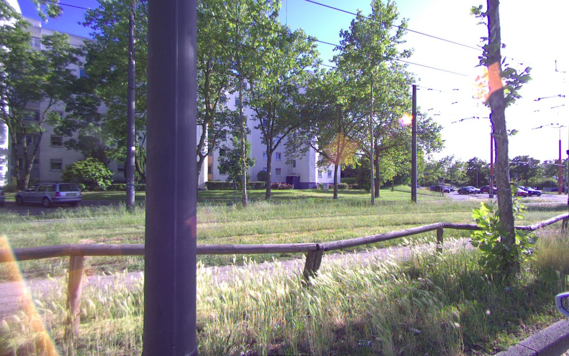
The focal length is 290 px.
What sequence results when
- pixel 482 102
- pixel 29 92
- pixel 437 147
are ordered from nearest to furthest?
pixel 482 102
pixel 29 92
pixel 437 147

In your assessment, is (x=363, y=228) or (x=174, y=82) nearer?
(x=174, y=82)

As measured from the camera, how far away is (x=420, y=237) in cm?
751

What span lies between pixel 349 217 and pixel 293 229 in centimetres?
346

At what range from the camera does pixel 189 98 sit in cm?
194

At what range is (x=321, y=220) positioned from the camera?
980cm

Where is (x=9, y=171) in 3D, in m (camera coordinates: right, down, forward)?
(-29.64, -0.93, 31.15)

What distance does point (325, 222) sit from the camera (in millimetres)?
9536

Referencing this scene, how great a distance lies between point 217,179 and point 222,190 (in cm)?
740

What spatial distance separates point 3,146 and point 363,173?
46.4 meters

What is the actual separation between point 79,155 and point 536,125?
149 feet

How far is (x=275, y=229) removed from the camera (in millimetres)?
8437

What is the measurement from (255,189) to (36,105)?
27.3 metres

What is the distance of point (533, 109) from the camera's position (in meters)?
19.3

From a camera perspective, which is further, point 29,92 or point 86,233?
point 29,92

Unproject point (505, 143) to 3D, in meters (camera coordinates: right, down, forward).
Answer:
(3.24, -0.53, 4.33)

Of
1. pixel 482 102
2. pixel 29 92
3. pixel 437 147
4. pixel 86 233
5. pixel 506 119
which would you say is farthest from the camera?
pixel 437 147

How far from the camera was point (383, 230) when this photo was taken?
8243mm

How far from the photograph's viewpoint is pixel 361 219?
35.4ft

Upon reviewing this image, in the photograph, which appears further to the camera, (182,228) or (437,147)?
(437,147)

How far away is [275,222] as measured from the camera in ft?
30.4

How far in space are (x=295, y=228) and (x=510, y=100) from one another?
5.93 m

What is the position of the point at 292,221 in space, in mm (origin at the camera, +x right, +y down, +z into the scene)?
(199, 1377, 10234)
